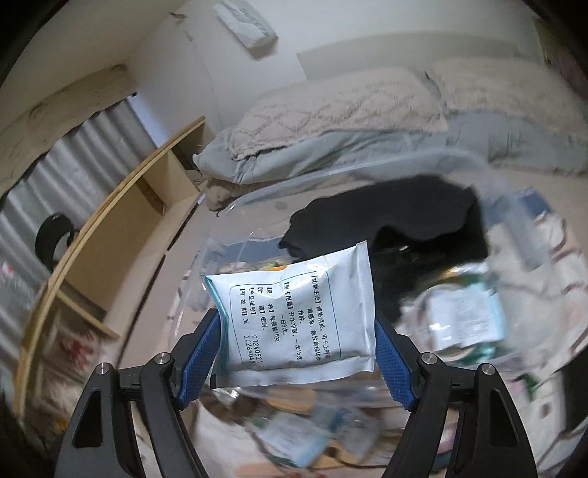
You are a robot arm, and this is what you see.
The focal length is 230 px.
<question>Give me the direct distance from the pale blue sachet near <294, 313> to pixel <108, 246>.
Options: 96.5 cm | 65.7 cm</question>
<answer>96.5 cm</answer>
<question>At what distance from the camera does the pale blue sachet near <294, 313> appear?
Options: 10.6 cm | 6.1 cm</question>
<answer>10.6 cm</answer>
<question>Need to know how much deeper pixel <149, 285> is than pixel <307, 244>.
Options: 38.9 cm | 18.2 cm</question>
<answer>38.9 cm</answer>
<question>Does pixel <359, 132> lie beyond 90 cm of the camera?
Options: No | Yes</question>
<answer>No</answer>
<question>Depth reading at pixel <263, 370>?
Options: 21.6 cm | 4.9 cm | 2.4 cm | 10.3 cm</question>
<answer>10.3 cm</answer>
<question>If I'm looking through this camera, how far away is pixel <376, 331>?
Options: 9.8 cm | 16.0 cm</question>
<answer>9.8 cm</answer>
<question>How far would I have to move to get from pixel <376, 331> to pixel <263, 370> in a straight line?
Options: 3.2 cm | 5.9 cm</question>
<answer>5.9 cm</answer>
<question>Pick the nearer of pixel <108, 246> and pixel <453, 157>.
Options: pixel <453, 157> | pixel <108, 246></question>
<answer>pixel <453, 157></answer>
